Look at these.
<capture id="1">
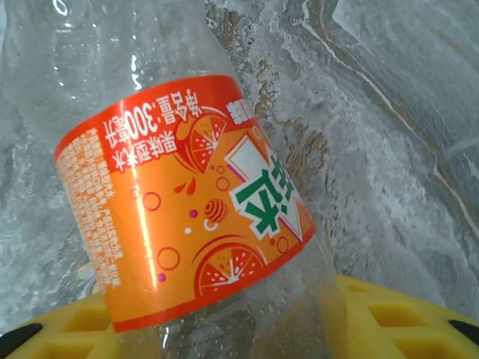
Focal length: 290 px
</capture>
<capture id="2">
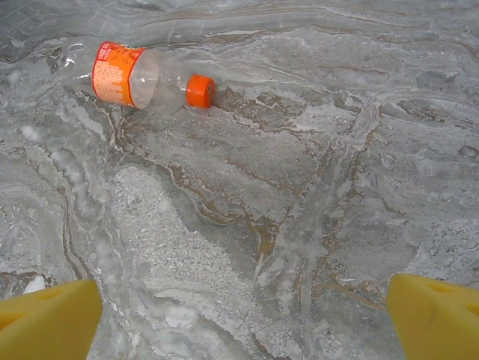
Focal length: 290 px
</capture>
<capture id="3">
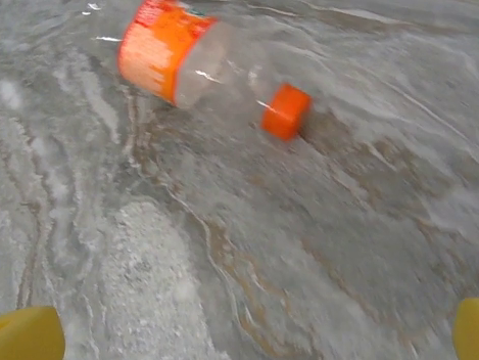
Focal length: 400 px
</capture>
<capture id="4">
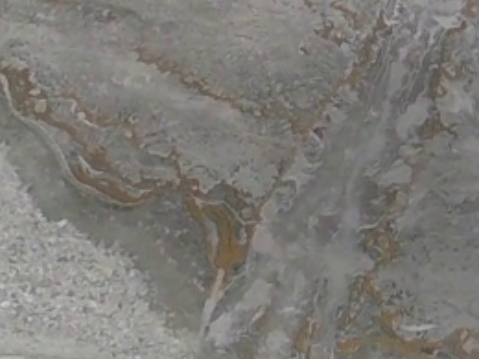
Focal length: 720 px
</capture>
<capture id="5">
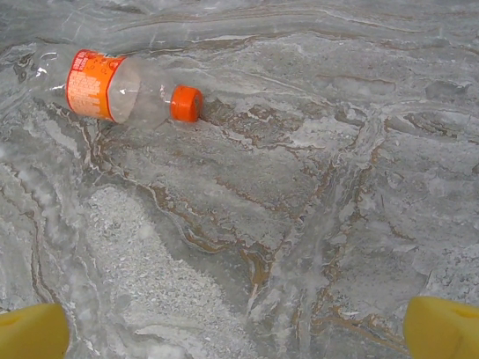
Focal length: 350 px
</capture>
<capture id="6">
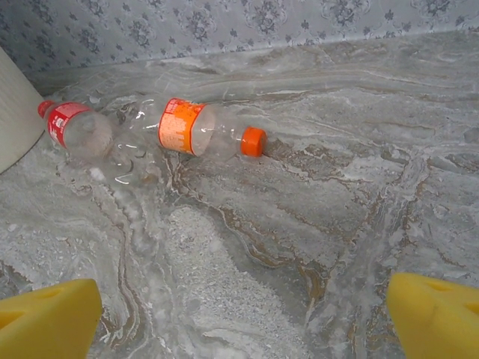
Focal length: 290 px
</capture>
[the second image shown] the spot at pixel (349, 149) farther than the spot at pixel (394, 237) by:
0.037m
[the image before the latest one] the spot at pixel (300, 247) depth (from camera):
0.245m
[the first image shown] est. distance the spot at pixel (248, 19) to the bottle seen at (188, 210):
0.106m
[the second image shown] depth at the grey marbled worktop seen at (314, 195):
0.240m
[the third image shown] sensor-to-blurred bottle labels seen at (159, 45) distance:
0.225m
